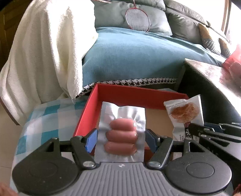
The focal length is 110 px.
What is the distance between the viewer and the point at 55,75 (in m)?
0.268

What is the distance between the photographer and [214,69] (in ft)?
1.171

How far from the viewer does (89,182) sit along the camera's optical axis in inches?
1.76

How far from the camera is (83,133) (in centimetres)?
22.3

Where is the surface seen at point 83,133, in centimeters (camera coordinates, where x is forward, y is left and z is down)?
(22.3, 8.0, 6.1)

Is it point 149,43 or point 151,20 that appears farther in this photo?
point 151,20

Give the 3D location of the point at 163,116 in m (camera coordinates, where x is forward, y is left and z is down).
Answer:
(0.319, -0.128, 0.035)

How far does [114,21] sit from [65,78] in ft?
2.045

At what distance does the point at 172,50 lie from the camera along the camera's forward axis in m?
0.364

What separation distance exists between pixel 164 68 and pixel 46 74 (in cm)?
36.9

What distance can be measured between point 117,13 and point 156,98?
2.317 feet

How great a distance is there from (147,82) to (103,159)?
0.277 metres

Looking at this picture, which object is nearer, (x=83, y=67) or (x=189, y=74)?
(x=83, y=67)

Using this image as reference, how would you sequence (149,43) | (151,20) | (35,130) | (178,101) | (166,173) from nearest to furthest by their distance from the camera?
1. (166,173)
2. (178,101)
3. (35,130)
4. (149,43)
5. (151,20)

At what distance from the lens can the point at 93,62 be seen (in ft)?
0.935

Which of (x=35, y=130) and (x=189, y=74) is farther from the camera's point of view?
(x=189, y=74)

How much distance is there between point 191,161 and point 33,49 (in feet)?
1.164

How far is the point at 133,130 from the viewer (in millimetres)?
147

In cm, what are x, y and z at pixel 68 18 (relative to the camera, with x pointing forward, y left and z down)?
(17.7, 12.1, -19.6)

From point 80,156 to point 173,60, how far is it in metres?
0.398

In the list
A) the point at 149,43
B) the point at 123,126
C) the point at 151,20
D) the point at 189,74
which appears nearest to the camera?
the point at 123,126

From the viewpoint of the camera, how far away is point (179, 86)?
16.56 inches

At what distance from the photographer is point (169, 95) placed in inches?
12.61
